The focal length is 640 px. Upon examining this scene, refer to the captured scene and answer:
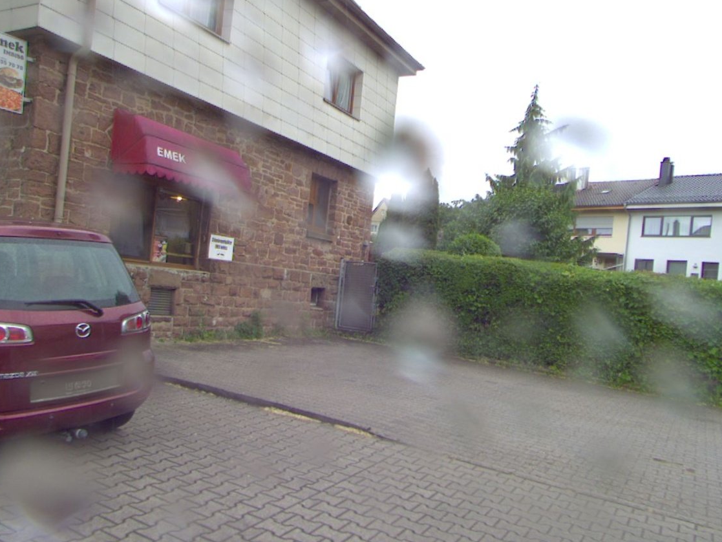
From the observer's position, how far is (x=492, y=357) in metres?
12.8

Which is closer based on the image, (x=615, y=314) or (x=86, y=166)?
(x=86, y=166)

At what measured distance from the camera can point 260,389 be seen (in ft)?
23.1

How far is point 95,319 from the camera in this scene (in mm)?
4104

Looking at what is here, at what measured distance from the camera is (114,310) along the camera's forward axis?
4224 millimetres

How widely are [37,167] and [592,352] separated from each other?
971 centimetres

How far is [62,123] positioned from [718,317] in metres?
10.9

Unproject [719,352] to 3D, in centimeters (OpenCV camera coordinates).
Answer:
(619, 137, 1102)

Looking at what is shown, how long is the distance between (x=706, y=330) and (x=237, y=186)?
8.41 m

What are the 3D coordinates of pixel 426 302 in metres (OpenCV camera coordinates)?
(1.39, 0.65, 13.62)

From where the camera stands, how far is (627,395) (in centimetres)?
1095

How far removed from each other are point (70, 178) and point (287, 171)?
5.04 metres

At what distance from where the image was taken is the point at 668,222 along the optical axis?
4021cm

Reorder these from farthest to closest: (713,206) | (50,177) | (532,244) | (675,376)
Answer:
(713,206), (532,244), (675,376), (50,177)

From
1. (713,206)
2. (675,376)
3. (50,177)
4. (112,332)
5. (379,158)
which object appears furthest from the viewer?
(713,206)

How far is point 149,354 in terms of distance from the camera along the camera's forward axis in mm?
4358

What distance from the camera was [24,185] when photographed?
321 inches

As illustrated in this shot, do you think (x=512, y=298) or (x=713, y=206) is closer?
(x=512, y=298)

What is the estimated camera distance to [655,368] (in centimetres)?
1147

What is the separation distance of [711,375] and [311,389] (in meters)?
7.60

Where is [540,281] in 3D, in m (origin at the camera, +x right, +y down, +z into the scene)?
(3.50, 0.19, 12.51)

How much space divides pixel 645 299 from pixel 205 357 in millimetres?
7904

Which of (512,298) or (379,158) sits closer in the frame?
(512,298)
